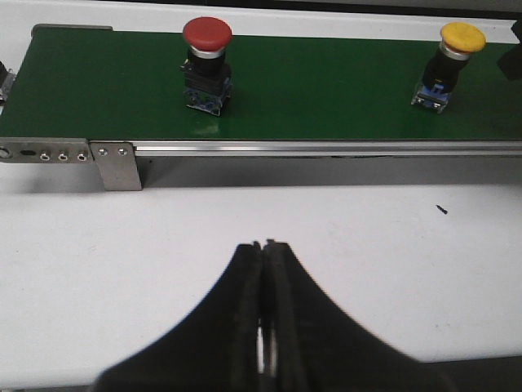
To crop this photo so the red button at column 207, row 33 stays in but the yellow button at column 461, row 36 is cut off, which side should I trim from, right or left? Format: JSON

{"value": "right"}

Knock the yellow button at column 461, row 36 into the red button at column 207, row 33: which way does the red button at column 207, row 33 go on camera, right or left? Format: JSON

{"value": "left"}

